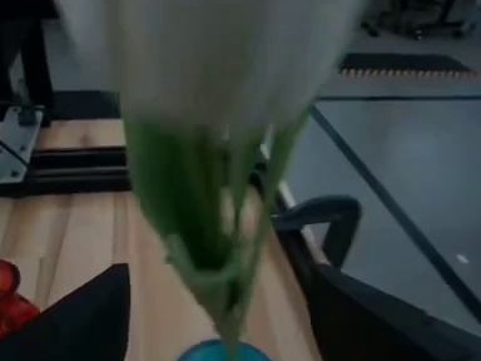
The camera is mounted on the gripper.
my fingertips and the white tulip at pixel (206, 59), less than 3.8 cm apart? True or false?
False.
